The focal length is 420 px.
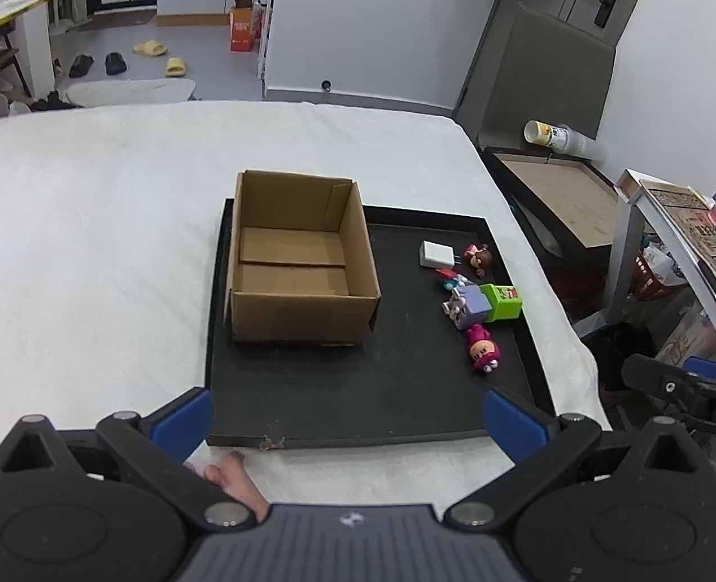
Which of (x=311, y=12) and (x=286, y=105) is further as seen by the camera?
(x=311, y=12)

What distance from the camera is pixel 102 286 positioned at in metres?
0.47

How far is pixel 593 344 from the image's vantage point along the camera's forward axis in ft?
2.86

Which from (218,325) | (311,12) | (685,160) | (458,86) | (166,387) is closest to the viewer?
(166,387)

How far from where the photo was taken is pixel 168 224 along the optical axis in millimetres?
558

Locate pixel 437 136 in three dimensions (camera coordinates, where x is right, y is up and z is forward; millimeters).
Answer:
(175, 337, 866)

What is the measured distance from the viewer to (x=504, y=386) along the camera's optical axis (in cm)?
50.7

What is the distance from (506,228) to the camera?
70.4cm

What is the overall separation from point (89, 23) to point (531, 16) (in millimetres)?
3003

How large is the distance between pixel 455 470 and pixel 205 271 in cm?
38.9

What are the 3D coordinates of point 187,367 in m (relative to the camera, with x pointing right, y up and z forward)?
(-0.188, -0.084, 0.434)

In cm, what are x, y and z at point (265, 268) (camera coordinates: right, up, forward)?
(-11.7, 2.9, 52.7)

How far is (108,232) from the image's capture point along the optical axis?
0.53m

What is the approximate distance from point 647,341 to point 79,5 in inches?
151.51

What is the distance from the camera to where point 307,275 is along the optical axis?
0.53 metres

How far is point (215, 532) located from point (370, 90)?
6.508 ft

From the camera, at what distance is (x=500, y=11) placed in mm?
1444

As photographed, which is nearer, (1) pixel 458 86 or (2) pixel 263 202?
(2) pixel 263 202

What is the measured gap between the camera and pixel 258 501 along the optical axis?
350 millimetres

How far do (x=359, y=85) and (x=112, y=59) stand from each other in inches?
51.36

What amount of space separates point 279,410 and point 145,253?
286 millimetres

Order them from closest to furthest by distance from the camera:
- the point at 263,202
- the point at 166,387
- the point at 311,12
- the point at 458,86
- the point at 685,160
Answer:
the point at 166,387 < the point at 263,202 < the point at 685,160 < the point at 311,12 < the point at 458,86

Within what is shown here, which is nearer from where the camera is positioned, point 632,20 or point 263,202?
point 263,202
